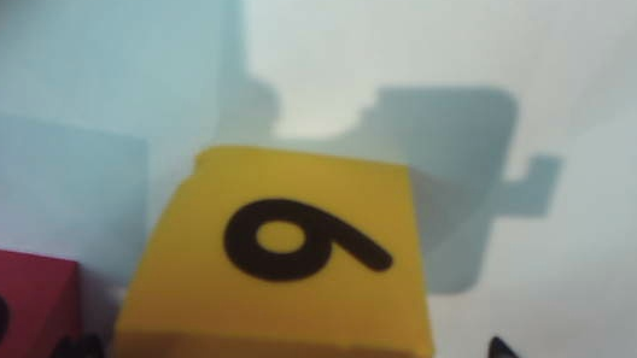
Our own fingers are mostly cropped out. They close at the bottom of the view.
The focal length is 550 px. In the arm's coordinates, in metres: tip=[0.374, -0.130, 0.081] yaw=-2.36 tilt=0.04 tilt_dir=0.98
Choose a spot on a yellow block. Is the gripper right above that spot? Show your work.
Yellow block: at (278, 270)
Going straight down, the gripper lands at: (292, 356)
Gap right in the picture ≈ -0.002 m
Gap up in the picture ≈ 0.015 m
Picture right, in the arm's axes = (cos(yaw), sin(yaw)) = (cos(-2.36), sin(-2.36)) = (-0.710, -0.704)
Picture up, in the arm's axes = (-sin(yaw), cos(yaw)) = (0.704, -0.710)
Move = gap right × picture right + gap up × picture up = -0.002 × (-0.710, -0.704) + 0.015 × (0.704, -0.710) = (0.012, -0.009) m
Goal = tip + move = (0.374, -0.130) + (0.012, -0.009) = (0.386, -0.139) m
Length of the move = √(0.012² + (-0.009)²) = 0.015 m
Lined up (within 0.02 m)? 0.015 < 0.02, so yes
